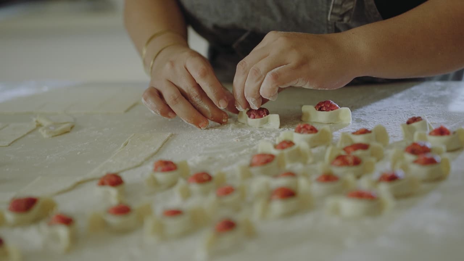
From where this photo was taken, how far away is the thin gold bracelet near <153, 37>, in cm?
94.0 centimetres
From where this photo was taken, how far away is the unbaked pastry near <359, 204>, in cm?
58.4 centimetres
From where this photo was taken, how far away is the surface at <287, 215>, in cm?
59.8 centimetres
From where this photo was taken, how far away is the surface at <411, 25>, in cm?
78.1 centimetres
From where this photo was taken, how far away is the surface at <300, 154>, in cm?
69.1 centimetres
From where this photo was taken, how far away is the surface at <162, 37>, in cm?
93.3 centimetres
